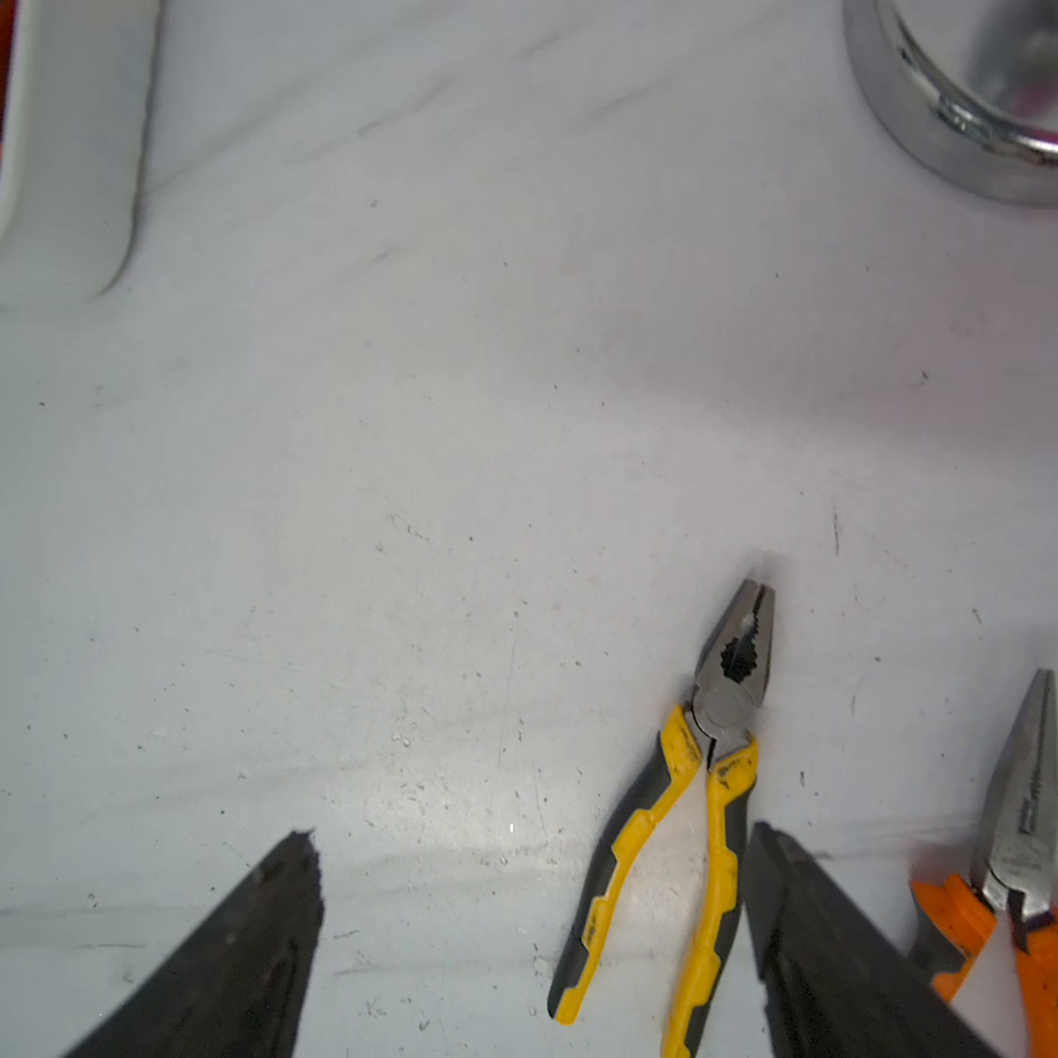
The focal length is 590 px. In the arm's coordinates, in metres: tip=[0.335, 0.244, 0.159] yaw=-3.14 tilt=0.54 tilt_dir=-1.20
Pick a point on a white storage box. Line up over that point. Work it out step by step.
White storage box: pixel (45, 251)
Where the gripper would land: (616, 679)
Gap right in the image ≈ -0.233 m
Gap up in the image ≈ 0.163 m
Image right, in the arm's axes = (cos(yaw), sin(yaw)) = (cos(-3.14), sin(-3.14)) = (-1.000, -0.002)
Image up, in the arm's axes = (-sin(yaw), cos(yaw)) = (0.002, -1.000)
Move = gap right × image right + gap up × image up = -0.233 × (-1.000, -0.002) + 0.163 × (0.002, -1.000) = (0.233, -0.163) m
Target = tip + move = (0.335, 0.244) + (0.233, -0.163) = (0.568, 0.081) m
Length of the move = √(0.233² + (-0.163)²) = 0.284 m
Already lined up (within 0.02 m)? 0.284 ≥ 0.02, so no
